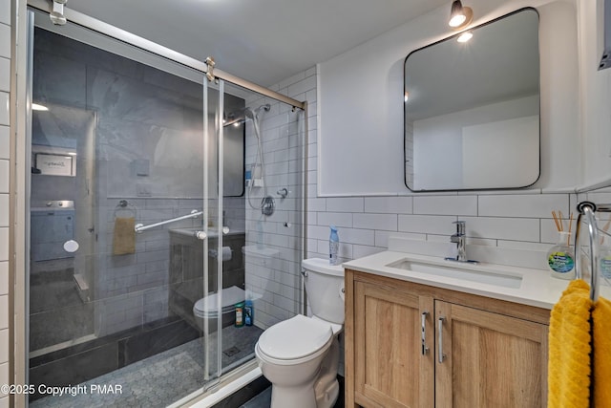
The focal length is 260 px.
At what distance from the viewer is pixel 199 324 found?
1.90m

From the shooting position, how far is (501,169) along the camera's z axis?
1.24 m

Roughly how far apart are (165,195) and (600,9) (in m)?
2.35

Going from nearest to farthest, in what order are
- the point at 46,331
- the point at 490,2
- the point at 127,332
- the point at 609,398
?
the point at 609,398 < the point at 490,2 < the point at 46,331 < the point at 127,332

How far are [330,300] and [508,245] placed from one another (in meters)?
0.96

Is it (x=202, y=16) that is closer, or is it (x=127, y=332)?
(x=202, y=16)

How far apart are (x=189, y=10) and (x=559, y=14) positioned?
70.5 inches

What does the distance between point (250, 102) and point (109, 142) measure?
40.7 inches

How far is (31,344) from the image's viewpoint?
4.43 ft

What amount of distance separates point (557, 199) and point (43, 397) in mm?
2835

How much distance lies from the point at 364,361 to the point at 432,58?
1618mm

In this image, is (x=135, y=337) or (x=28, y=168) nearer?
(x=28, y=168)

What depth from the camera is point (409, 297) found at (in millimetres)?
1045

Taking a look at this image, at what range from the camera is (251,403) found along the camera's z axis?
158 centimetres

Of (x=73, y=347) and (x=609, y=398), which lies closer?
(x=609, y=398)

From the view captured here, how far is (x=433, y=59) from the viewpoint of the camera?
4.72ft

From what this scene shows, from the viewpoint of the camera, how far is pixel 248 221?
215 cm

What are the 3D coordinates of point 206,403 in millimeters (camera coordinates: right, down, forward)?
(-555, 1121, 1447)

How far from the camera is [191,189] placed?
1968 millimetres

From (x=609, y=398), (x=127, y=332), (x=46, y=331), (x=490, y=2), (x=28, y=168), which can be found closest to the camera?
(x=609, y=398)

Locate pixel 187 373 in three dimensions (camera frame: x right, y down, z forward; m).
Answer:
(-0.79, 1.13, 1.72)

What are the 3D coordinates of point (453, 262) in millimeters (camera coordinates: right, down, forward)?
(728, 285, 1263)

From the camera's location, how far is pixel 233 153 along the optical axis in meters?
2.08
